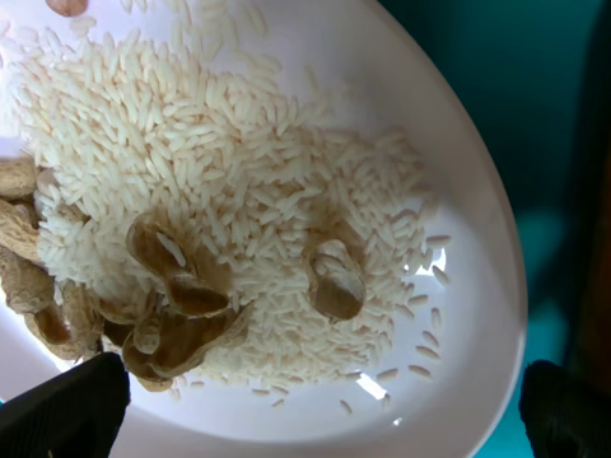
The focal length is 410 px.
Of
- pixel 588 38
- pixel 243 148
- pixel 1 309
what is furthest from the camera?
pixel 1 309

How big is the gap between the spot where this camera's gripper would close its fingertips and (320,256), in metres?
0.028

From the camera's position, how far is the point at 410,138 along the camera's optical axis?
0.087 metres

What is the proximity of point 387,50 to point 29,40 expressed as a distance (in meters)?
0.086

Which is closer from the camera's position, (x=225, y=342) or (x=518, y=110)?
(x=518, y=110)

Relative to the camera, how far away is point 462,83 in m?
0.083

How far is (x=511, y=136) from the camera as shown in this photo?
3.35 inches

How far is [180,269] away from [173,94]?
0.133 ft

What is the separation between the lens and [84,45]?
3.85 inches

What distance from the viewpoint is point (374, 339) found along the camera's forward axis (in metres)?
0.115

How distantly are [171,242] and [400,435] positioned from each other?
92 millimetres

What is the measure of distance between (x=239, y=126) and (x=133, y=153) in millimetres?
27

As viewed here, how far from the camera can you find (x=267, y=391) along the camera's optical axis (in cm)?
14.0

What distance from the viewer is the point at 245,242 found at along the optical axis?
101 mm

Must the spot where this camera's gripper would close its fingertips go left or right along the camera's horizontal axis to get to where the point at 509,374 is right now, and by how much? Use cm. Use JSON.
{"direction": "right", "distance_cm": 4.4}

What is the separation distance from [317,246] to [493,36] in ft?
0.188

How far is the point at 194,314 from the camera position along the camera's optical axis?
0.102 meters

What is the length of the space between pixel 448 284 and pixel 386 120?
0.043 metres

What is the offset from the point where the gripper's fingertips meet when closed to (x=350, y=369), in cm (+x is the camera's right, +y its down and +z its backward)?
(1.0, 0.9, -2.9)

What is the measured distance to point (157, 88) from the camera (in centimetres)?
9.6

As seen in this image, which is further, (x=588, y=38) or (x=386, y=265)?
(x=386, y=265)

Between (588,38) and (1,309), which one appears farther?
(1,309)

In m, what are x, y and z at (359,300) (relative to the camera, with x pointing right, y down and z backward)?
(0.013, 0.018, -0.102)

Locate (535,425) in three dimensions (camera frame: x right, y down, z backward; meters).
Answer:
(0.050, 0.043, -0.087)

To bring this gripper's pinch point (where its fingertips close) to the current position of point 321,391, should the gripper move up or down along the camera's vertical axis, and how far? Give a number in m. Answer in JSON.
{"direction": "down", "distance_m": 0.018}

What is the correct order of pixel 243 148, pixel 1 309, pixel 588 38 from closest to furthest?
pixel 588 38 → pixel 243 148 → pixel 1 309

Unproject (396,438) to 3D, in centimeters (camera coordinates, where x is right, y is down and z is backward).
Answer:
(2.9, 6.7, -12.9)
